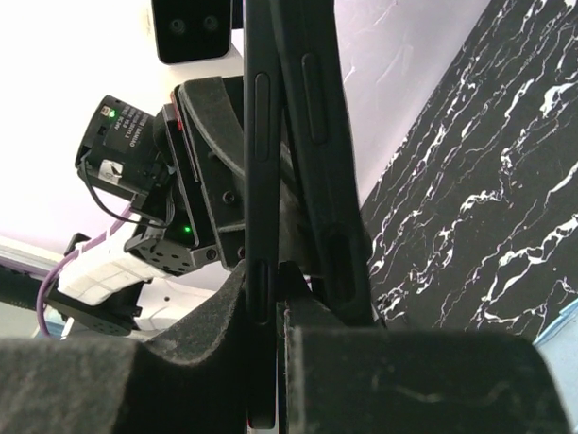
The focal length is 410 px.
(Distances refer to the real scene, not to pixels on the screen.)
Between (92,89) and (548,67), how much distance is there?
65.0 cm

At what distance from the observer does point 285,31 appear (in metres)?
0.09

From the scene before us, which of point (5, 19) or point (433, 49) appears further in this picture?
point (433, 49)

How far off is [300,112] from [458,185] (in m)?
0.51

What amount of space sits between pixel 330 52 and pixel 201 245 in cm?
15.5

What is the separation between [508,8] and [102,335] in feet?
2.41

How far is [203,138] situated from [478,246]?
0.39m

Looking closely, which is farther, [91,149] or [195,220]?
[91,149]

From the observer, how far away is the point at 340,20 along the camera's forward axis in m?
0.66

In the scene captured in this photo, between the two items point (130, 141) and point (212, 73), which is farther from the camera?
point (130, 141)

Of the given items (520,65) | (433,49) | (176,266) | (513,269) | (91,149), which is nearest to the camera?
(91,149)

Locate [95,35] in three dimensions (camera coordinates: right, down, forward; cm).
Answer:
(-29.5, -27.7, 62.3)

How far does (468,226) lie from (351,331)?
1.721 feet

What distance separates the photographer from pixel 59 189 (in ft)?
2.38

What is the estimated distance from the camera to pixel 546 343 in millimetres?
360

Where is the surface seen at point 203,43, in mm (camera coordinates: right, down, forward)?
(-47, -94, 224)

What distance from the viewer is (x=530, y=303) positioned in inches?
15.47

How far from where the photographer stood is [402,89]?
0.72m

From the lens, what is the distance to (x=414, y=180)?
66.2 cm

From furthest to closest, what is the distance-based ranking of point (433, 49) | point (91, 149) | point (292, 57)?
point (433, 49) > point (91, 149) > point (292, 57)

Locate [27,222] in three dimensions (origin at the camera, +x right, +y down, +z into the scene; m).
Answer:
(-0.482, 0.010, 0.749)

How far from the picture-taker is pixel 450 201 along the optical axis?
0.56 m

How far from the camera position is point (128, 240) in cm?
37.2
